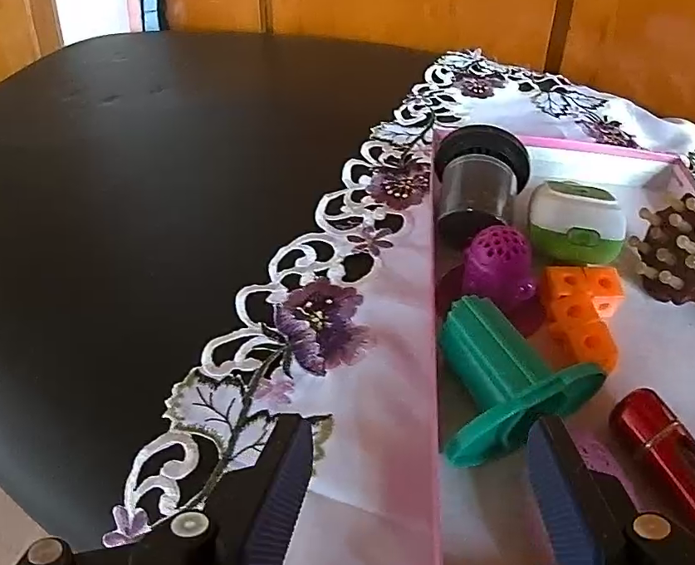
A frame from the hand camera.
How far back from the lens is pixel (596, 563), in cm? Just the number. 6.4
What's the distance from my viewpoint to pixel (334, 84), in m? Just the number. 0.481
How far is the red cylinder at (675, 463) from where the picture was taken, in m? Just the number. 0.157
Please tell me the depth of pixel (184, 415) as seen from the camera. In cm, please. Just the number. 22.0
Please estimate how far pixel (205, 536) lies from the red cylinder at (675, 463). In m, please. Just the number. 0.172
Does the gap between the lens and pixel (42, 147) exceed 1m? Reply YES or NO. NO
